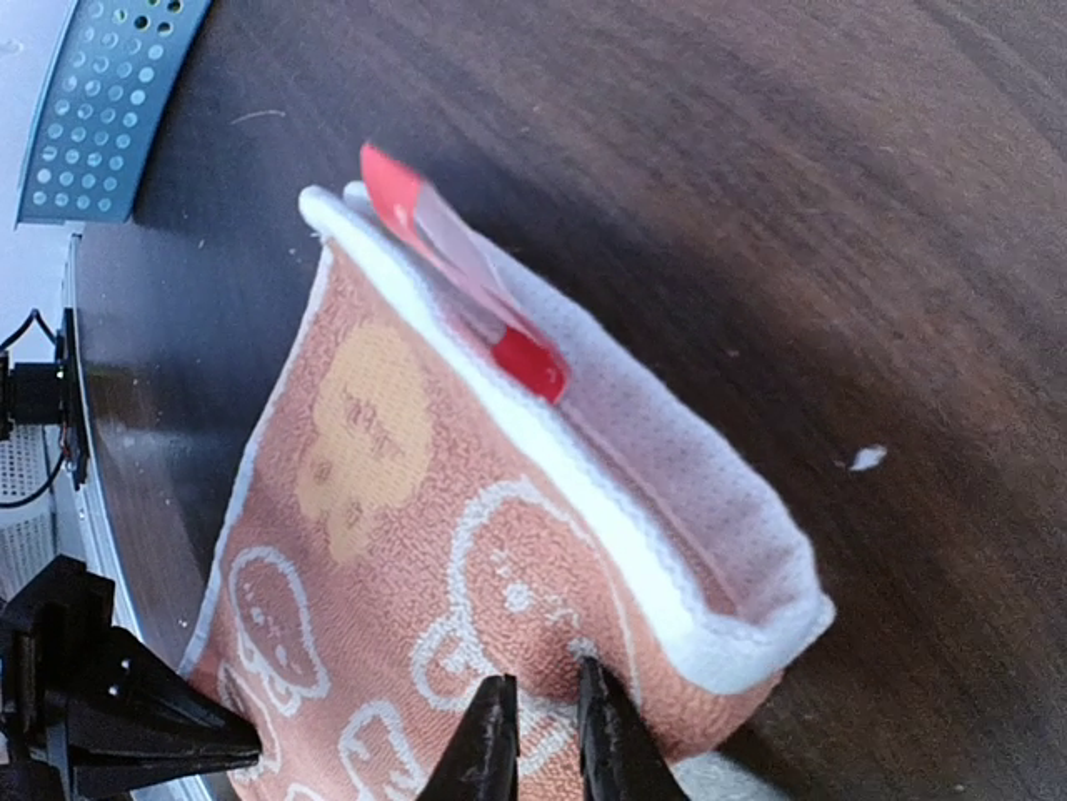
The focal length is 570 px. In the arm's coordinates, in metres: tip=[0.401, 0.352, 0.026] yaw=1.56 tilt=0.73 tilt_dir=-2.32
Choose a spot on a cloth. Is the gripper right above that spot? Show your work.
Cloth: pixel (439, 529)
Spot straight below the gripper: (561, 692)
Offset right in the picture ≈ -0.029 m
Offset up in the picture ≈ 0.028 m
Picture right, in the arm's axes = (cos(yaw), sin(yaw)) = (cos(1.56), sin(1.56)) = (0.011, 1.000)
Picture up, in the arm's axes = (-sin(yaw), cos(yaw)) = (-1.000, 0.011)
Move = offset right × picture right + offset up × picture up = -0.029 × (0.011, 1.000) + 0.028 × (-1.000, 0.011) = (-0.028, -0.029) m
New position = tip + move = (0.401, 0.352) + (-0.028, -0.029) = (0.373, 0.323) m
Length of the move = √((-0.028)² + (-0.029)²) = 0.040 m
Lined up (within 0.02 m)? 0.040 ≥ 0.02, so no
